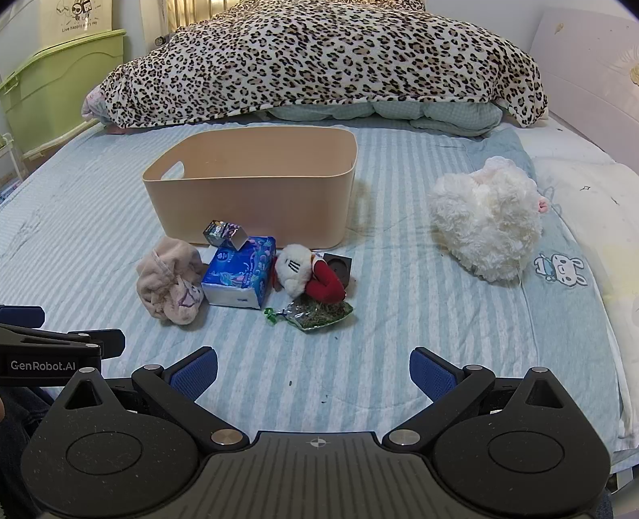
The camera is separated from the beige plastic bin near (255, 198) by 35.0 centimeters.
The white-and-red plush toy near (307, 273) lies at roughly 31.2 centimeters from the camera.
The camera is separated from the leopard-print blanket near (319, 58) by 66.7 centimeters.
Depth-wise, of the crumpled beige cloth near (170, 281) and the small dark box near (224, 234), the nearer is the crumpled beige cloth.
